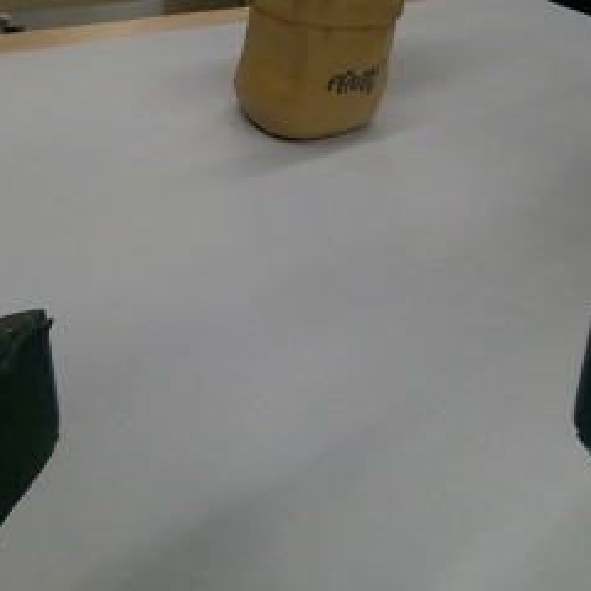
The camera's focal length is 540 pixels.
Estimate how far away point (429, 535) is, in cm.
13.9
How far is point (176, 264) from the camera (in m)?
0.208
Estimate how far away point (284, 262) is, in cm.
21.5
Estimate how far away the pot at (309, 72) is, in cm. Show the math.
Physical size ≈ 7.9 cm
Edge pixels: (237, 70), (385, 70)
Size in the image = 385 - 237 = 148 px
Depth = focal length * physical size / size in the image = 540 * 7.9 / 148 = 28.8 cm
